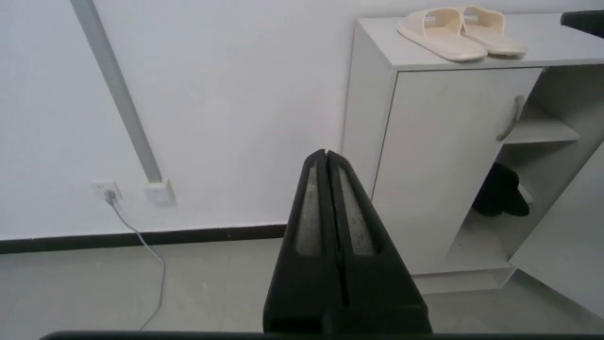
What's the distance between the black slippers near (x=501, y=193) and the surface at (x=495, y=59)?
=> 41.1 cm
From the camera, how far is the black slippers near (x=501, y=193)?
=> 74.0 cm
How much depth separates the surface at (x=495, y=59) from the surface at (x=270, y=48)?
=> 20.5 cm
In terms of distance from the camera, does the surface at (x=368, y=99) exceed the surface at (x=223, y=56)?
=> no
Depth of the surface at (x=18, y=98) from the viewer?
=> 67.3 cm
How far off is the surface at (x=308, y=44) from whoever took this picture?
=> 65.5 cm
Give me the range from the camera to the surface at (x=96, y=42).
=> 61.0 cm
